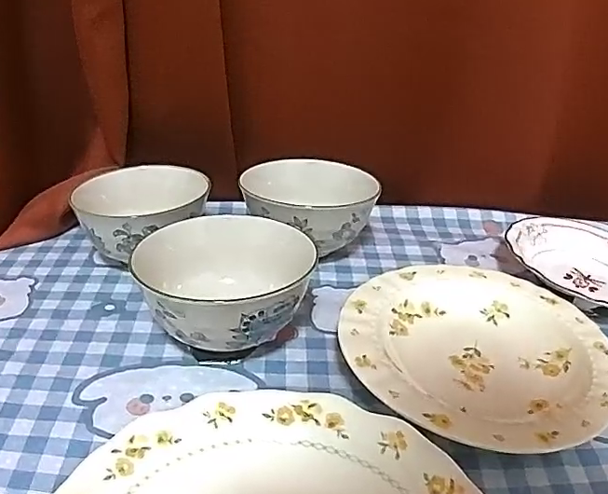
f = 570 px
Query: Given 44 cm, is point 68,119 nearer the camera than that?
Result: No
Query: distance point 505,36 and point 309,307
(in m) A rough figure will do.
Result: 0.36 m
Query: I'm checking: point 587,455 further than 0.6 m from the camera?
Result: No
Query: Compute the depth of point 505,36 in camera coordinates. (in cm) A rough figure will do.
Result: 56 cm
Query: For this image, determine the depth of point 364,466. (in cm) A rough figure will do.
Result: 29 cm
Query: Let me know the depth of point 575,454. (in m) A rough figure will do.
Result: 0.32 m
